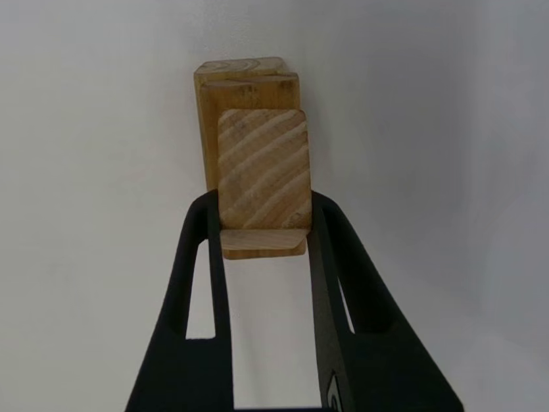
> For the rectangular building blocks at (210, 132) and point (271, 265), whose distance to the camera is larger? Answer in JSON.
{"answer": "point (271, 265)"}
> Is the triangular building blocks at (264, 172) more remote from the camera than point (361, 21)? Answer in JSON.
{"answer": false}
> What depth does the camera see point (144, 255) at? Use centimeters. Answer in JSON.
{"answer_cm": 20.4}
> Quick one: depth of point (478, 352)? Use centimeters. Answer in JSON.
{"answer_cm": 22.1}
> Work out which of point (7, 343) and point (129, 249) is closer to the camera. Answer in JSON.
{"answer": "point (129, 249)"}
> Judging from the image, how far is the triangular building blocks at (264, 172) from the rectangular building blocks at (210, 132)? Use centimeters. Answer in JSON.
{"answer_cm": 2.3}
